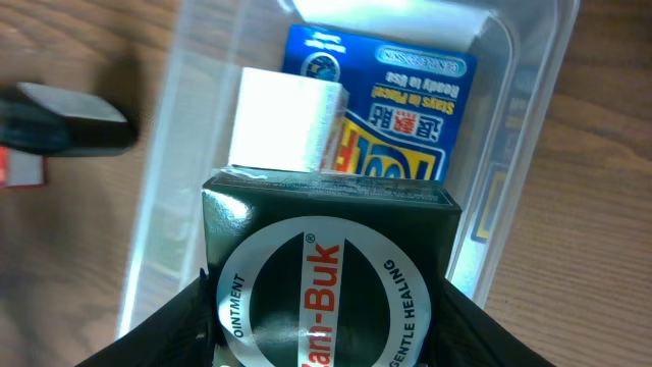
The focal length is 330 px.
**Which lies at the greater depth: the spot at pixel (222, 111) or the spot at pixel (352, 49)?**
I think the spot at pixel (222, 111).

**Where along the depth axis is the spot at pixel (459, 335), counting from the camera?**
Roughly 72 mm from the viewpoint.

**Tell me how far into the scene the spot at pixel (331, 190) sits, measured from the camera.**
Estimated at 80 mm.

